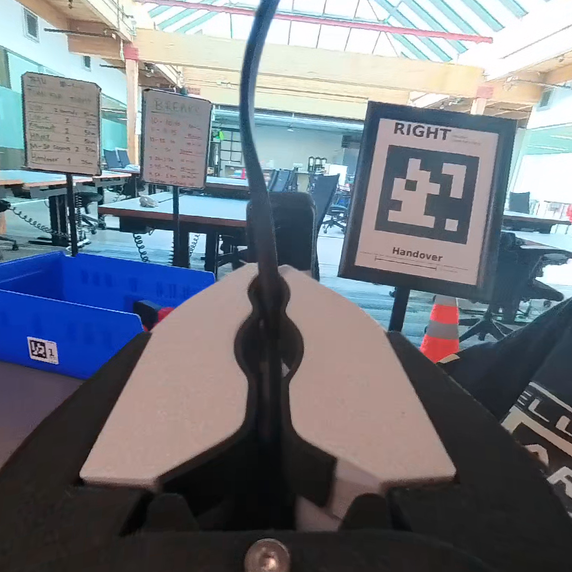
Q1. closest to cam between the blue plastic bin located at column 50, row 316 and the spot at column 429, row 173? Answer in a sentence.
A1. Between the blue plastic bin located at column 50, row 316 and the spot at column 429, row 173, the one closer to the camera is the blue plastic bin located at column 50, row 316.

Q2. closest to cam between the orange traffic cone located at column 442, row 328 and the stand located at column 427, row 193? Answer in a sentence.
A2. Between the orange traffic cone located at column 442, row 328 and the stand located at column 427, row 193, the one closer to the camera is the stand.

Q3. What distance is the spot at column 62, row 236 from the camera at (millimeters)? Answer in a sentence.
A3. From the lens, the spot at column 62, row 236 is about 3907 mm away.

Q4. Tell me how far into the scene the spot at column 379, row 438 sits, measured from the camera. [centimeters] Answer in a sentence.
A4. Along the camera's viewing axis, the spot at column 379, row 438 is 6.9 cm out.

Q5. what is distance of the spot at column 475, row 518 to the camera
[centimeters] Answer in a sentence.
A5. The distance from the camera to the spot at column 475, row 518 is 5.8 cm.

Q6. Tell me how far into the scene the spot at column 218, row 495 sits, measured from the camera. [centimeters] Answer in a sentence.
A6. The spot at column 218, row 495 sits 6.9 cm from the camera.

